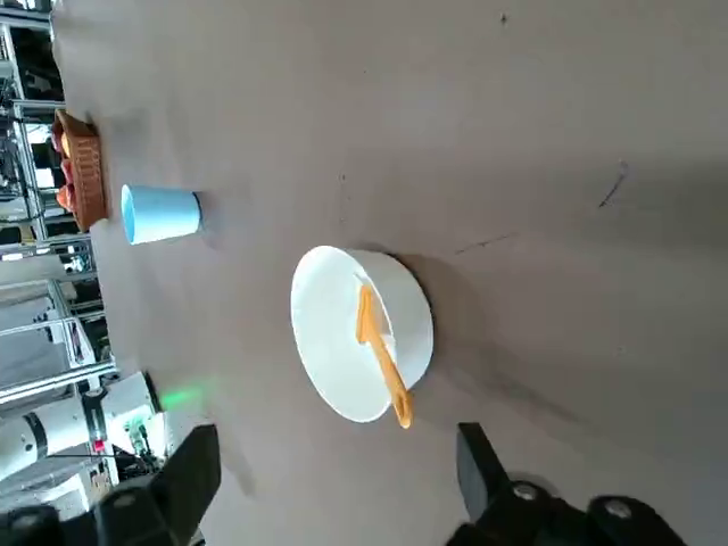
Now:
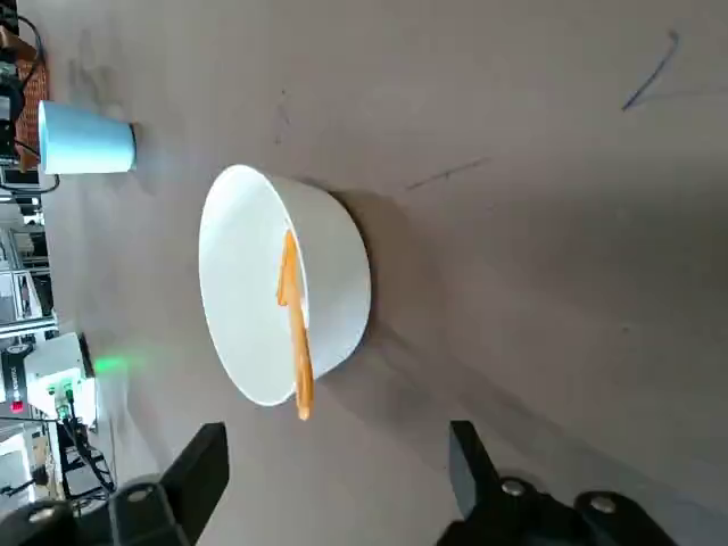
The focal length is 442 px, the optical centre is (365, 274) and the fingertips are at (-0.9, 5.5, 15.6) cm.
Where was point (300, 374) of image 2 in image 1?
[399, 398]
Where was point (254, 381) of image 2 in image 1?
[348, 404]
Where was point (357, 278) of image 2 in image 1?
[422, 320]
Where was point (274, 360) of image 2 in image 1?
[361, 386]
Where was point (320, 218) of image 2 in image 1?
[392, 279]
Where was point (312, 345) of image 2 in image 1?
[399, 375]
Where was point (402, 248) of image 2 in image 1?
[455, 297]
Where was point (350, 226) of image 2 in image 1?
[412, 281]
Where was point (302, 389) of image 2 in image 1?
[402, 408]
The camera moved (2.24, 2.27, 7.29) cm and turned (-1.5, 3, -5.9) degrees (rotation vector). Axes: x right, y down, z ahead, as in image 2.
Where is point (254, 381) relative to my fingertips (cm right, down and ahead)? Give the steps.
Match in image 1: (348, 404)
Lens distortion: small
Without the rotation = (348, 404) rotated by (1.5, -3, 5.9) degrees = (312, 388)
Parallax in x = 312 - 254 = 58 px
Pixels from centre = 312 - 365 = -53 px
Depth = (focal length * move right - pixels from centre * move ahead) / parallax = (442 * 2.24 - (-53) * 7.29) / 58 = (990.08 - (-386.37)) / 58 = 1376.45 / 58 = 23.7 cm
Right of the camera = (x - centre x) * depth / focal length = (254 - 365) * 23.7 / 442 = -6.0 cm
Down from the camera = (y - centre y) * depth / focal length = (381 - 274) * 23.7 / 442 = 5.7 cm
From the fingertips = (right, down, depth) - fingertips = (-6.0, 5.7, 23.7) - (-0.9, 5.5, 15.6) = (-5.1, 0.2, 8.1) cm
If I closed now, would that point be between the fingertips? no
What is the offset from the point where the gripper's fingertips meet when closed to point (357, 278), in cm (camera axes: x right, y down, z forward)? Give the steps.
Match in image 1: (422, 320)
Lens distortion: small
Without the rotation = (422, 320) rotated by (1.5, -3, 5.9) degrees = (394, 313)
Parallax in x = 394 - 357 = 37 px
Pixels from centre = 394 - 365 = 29 px
Depth = (focal length * move right - pixels from centre * move ahead) / parallax = (442 * 2.24 - 29 * 7.29) / 37 = (990.08 - 211.41) / 37 = 778.67 / 37 = 21.0 cm
Right of the camera = (x - centre x) * depth / focal length = (357 - 365) * 21.0 / 442 = -0.4 cm
Down from the camera = (y - centre y) * depth / focal length = (278 - 274) * 21.0 / 442 = 0.2 cm
From the fingertips = (right, down, depth) - fingertips = (-0.4, 0.2, 21.0) - (-0.9, 5.5, 15.6) = (0.5, -5.3, 5.4) cm
If I closed now, would that point be between the fingertips? no
